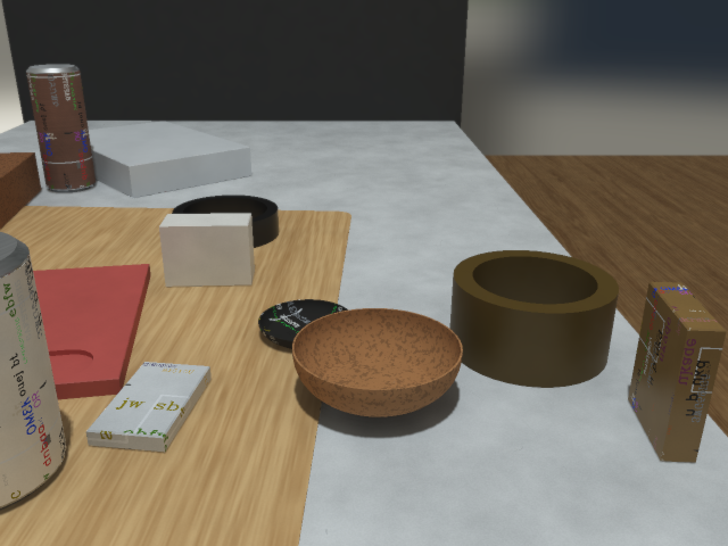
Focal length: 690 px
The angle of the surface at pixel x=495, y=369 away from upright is 0°.
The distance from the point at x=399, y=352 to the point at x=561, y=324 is 97mm.
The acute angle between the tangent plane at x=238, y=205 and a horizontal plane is 90°.
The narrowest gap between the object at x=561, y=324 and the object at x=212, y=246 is 163mm.
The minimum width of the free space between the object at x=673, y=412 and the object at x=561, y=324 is 26mm.
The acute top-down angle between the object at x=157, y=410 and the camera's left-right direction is 83°.
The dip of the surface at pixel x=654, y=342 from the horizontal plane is 90°.
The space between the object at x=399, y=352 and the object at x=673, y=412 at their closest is 95mm.
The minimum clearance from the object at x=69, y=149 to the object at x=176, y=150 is 8mm.
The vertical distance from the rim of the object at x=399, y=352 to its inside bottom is 25mm.
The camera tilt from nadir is 68°.
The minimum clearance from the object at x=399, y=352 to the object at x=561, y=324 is 18mm.
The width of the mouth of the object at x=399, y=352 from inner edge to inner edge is 92mm.
